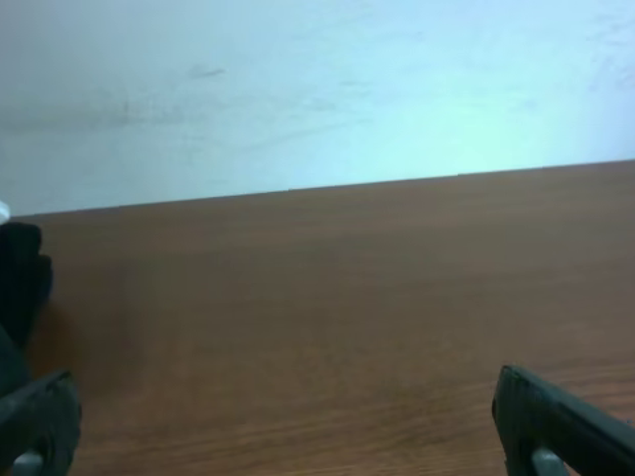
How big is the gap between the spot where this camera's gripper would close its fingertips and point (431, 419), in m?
0.23

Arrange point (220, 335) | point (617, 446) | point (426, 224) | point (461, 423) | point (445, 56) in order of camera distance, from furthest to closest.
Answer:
point (445, 56)
point (426, 224)
point (220, 335)
point (461, 423)
point (617, 446)

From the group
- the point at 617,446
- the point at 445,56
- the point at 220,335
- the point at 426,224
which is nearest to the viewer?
the point at 617,446

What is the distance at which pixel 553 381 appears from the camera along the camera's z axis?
317 millimetres

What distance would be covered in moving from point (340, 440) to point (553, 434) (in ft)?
0.72

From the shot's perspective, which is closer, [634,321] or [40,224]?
[634,321]

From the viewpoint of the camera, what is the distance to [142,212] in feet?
1.89

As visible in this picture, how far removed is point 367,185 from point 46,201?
17.97 inches

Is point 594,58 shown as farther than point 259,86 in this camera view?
Yes

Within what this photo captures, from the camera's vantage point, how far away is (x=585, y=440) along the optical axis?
0.230 ft

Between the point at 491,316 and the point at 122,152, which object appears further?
the point at 122,152

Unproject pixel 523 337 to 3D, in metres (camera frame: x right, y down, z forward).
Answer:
(0.166, 0.081, 0.357)

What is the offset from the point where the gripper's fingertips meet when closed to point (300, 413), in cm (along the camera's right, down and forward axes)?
(-0.5, 8.6, 19.8)

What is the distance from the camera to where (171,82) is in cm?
53.3

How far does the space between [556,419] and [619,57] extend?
71.7 cm

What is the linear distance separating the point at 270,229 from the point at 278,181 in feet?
0.39

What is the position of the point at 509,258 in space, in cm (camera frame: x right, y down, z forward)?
(20.1, 2.2, 46.2)

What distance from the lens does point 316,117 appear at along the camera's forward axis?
0.59 meters

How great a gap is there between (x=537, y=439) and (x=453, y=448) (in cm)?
21.3

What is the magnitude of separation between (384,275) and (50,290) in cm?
34.0

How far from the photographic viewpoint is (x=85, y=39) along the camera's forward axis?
19.44 inches

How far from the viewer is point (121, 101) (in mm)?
533

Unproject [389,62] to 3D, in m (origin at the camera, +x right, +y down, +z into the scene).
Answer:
(0.093, -0.230, 0.568)

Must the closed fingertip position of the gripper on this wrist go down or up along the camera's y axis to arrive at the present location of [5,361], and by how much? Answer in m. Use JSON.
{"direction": "down", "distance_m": 0.041}

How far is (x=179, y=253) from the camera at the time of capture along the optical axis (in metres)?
0.48

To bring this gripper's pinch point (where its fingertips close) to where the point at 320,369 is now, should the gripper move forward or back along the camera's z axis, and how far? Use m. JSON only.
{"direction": "forward", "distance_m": 0.233}

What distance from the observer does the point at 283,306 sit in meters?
0.40
